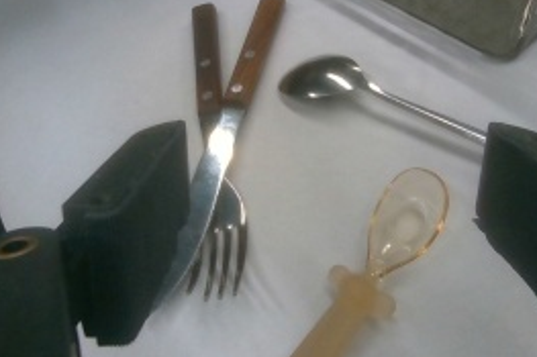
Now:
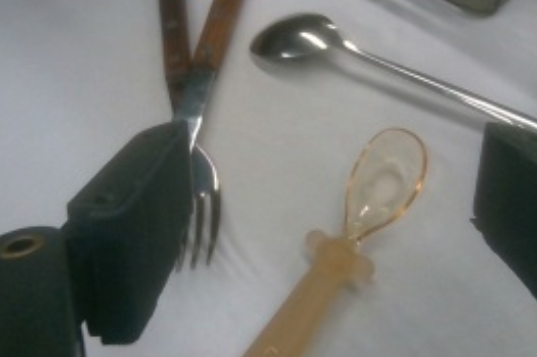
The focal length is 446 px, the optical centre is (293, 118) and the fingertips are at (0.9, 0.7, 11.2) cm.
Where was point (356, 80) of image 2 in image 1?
[380, 121]
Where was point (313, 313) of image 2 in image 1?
[335, 348]
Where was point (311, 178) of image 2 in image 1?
[335, 214]
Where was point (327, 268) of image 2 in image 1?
[349, 303]
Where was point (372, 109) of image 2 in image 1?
[395, 149]
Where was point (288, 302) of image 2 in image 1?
[311, 336]
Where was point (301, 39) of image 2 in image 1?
[327, 80]
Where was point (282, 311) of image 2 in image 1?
[305, 344]
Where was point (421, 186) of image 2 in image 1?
[442, 226]
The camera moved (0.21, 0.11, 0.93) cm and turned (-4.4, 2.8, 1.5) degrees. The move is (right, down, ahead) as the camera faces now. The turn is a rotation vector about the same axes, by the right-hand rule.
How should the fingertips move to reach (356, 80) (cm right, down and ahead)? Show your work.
In image 1: (380, 121)
Lens distortion: small
With the camera's turn undone = (380, 121) rotated by (4.4, -2.8, -1.5) degrees = (357, 85)
Parallax in y = 85 - 80 = 5 px, too small to triangulate
Estimated depth ~ 21.7 cm
Right of the camera = (x - centre x) * depth / focal length = (356 - 293) * 21.7 / 446 = 3.1 cm
Down from the camera = (y - centre y) * depth / focal length = (80 - 118) * 21.7 / 446 = -1.8 cm
From the fingertips = (right, down, depth) - fingertips = (3.1, -1.8, 21.7) - (0.9, 0.7, 11.2) = (2.2, -2.5, 10.5) cm
Would the fingertips close on that exact spot? no
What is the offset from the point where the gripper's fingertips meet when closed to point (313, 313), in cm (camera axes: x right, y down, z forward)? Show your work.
In image 1: (335, 348)
Lens distortion: small
With the camera's turn undone = (335, 348) rotated by (4.4, -2.8, -1.5) degrees = (317, 305)
Parallax in y = 305 - 313 = -8 px, too small to triangulate
Estimated depth ~ 14.8 cm
Right of the camera = (x - centre x) * depth / focal length = (313 - 293) * 14.8 / 446 = 0.7 cm
Down from the camera = (y - centre y) * depth / focal length = (313 - 118) * 14.8 / 446 = 6.5 cm
From the fingertips = (right, down, depth) - fingertips = (0.7, 6.5, 14.8) - (0.9, 0.7, 11.2) = (-0.2, 5.8, 3.6) cm
Would the fingertips close on that exact spot? no
